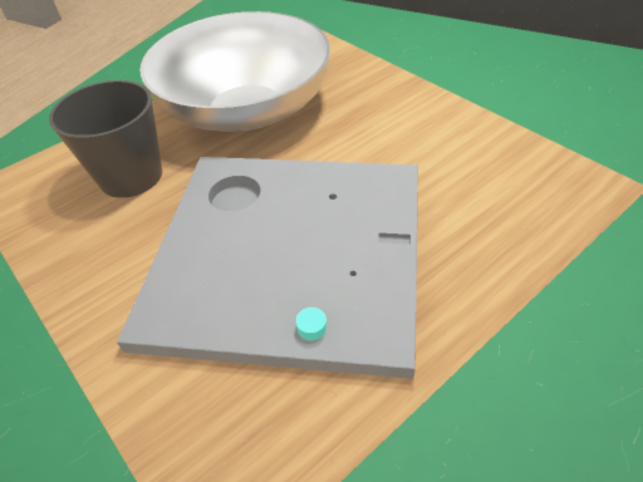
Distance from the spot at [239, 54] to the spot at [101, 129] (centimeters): 19.5
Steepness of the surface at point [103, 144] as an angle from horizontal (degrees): 80
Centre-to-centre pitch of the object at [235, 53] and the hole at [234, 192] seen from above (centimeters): 15.5
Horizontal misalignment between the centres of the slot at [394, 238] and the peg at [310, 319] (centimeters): 10.3
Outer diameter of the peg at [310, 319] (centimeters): 2.0
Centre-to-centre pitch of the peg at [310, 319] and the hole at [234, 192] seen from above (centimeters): 15.8
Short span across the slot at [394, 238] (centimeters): 1.0
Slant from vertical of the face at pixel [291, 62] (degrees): 52
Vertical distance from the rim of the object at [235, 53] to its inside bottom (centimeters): 5.9
